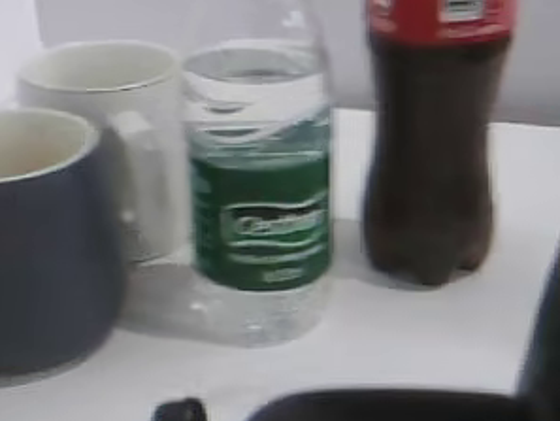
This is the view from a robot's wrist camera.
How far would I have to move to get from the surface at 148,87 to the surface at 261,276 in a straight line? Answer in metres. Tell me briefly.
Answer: As the crow flies, the surface at 148,87 to the surface at 261,276 is 0.111 m.
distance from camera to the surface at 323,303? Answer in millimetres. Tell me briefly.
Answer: In this image, the depth of the surface at 323,303 is roughly 395 mm.
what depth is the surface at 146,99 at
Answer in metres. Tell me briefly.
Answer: Along the camera's viewing axis, the surface at 146,99 is 0.418 m out.
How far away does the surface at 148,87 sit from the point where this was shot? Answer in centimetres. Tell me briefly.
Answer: The distance from the camera to the surface at 148,87 is 42.0 cm.
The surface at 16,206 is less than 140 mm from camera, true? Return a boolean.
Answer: False
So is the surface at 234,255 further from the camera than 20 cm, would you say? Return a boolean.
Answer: True
